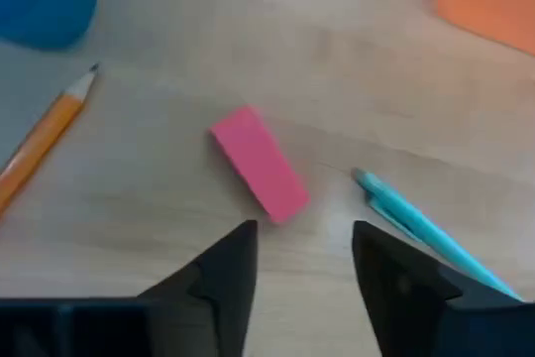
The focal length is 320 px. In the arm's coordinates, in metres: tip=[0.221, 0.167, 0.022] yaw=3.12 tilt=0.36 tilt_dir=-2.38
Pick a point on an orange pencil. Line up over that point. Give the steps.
Orange pencil: at (22, 164)
Going straight down, the gripper lands at: (286, 217)
Error right in the image ≈ -0.097 m
Error up in the image ≈ 0.026 m
Image right, in the arm's axes = (cos(yaw), sin(yaw)) = (cos(3.12), sin(3.12)) = (-1.000, 0.022)
Image up, in the arm's axes = (-sin(yaw), cos(yaw)) = (-0.022, -1.000)
Move = error right * image right + error up * image up = -0.097 * (-1.000, 0.022) + 0.026 * (-0.022, -1.000) = (0.096, -0.028) m
Goal = tip + move = (0.221, 0.167) + (0.096, -0.028) = (0.317, 0.139) m
Length of the move = sqrt(0.096^2 + (-0.028)^2) = 0.100 m
Lined up to begin with (within 0.02 m)? 0.100 >= 0.02, so no
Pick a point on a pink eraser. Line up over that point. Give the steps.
Pink eraser: at (258, 164)
Going straight down, the gripper lands at: (286, 217)
Error right in the image ≈ -0.013 m
Error up in the image ≈ 0.024 m
Image right, in the arm's axes = (cos(yaw), sin(yaw)) = (cos(3.12), sin(3.12)) = (-1.000, 0.022)
Image up, in the arm's axes = (-sin(yaw), cos(yaw)) = (-0.022, -1.000)
Move = error right * image right + error up * image up = -0.013 * (-1.000, 0.022) + 0.024 * (-0.022, -1.000) = (0.012, -0.024) m
Goal = tip + move = (0.221, 0.167) + (0.012, -0.024) = (0.233, 0.143) m
Length of the move = sqrt(0.012^2 + (-0.024)^2) = 0.027 m
Lined up to begin with (within 0.02 m)? 0.027 >= 0.02, so no
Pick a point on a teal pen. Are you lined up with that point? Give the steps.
Teal pen: at (433, 238)
Going straight down, the gripper lands at: (286, 217)
Error right in the image ≈ 0.077 m
Error up in the image ≈ -0.015 m
Image right, in the arm's axes = (cos(yaw), sin(yaw)) = (cos(3.12), sin(3.12)) = (-1.000, 0.022)
Image up, in the arm's axes = (-sin(yaw), cos(yaw)) = (-0.022, -1.000)
Move = error right * image right + error up * image up = 0.077 * (-1.000, 0.022) + (-0.015) * (-0.022, -1.000) = (-0.077, 0.017) m
Goal = tip + move = (0.221, 0.167) + (-0.077, 0.017) = (0.144, 0.184) m
Length of the move = sqrt((-0.077)^2 + 0.017^2) = 0.079 m
Lined up (within 0.02 m)? 0.079 >= 0.02, so no
